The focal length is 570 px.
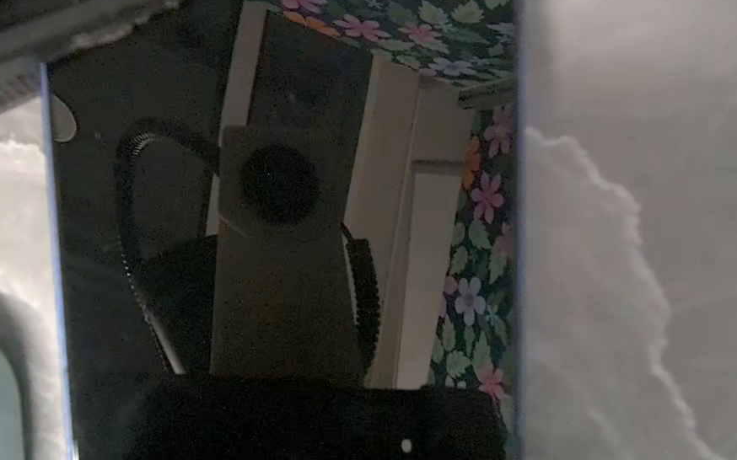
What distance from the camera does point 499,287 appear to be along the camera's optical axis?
0.324 ft

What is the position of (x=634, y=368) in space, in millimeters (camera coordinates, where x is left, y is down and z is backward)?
(-41, 21, -97)

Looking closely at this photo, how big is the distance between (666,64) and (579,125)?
0.014 m

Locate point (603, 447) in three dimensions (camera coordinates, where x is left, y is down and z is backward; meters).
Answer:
(-0.037, 0.033, -0.098)

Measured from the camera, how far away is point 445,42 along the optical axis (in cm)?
9.8

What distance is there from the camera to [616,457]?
0.098m

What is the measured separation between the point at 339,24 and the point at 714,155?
61mm

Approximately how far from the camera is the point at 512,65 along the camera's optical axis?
9.7 centimetres

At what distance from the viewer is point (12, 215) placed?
0.363ft

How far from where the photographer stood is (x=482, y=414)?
0.095 m

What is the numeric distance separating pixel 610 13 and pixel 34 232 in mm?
112

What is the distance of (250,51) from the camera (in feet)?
0.329

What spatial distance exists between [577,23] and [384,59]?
0.099 feet

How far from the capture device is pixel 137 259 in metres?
0.097
